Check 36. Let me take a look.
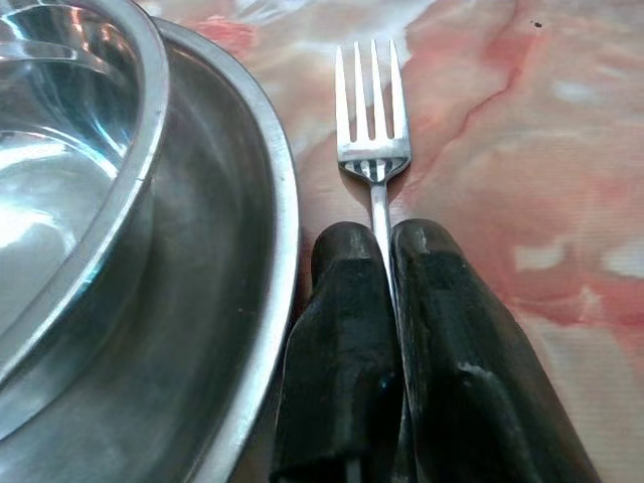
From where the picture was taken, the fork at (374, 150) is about 12.9 cm away.
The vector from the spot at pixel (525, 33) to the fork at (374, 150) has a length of 8.7 cm.
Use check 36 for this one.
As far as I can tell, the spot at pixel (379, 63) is 15.5 cm from the camera.
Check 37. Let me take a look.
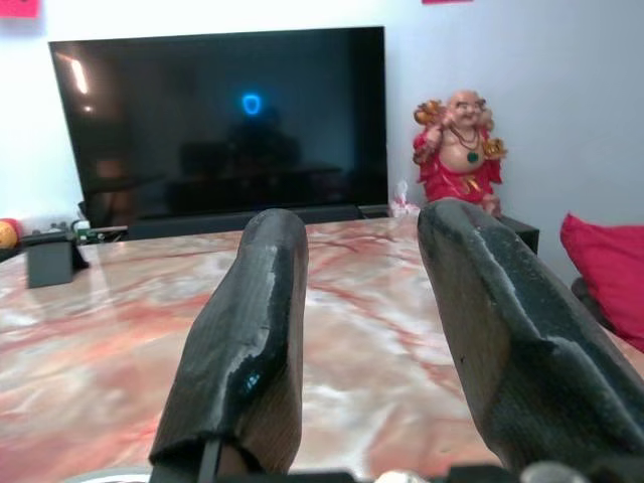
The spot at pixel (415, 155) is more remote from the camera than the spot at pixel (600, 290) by 52.2 cm.
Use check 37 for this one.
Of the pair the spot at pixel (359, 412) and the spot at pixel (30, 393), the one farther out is the spot at pixel (30, 393).
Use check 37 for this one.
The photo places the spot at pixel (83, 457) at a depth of 28.0 cm.
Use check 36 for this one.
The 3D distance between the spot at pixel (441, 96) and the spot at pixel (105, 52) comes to 10.4 cm.
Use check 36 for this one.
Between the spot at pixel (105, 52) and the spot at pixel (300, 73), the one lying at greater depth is the spot at pixel (300, 73).
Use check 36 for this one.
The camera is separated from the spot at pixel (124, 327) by 10.0 cm.
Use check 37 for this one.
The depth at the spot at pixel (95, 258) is 78.0 cm.
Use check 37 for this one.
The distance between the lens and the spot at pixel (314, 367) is 35.8 cm.
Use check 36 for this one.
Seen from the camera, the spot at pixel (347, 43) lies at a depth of 16.4 cm.
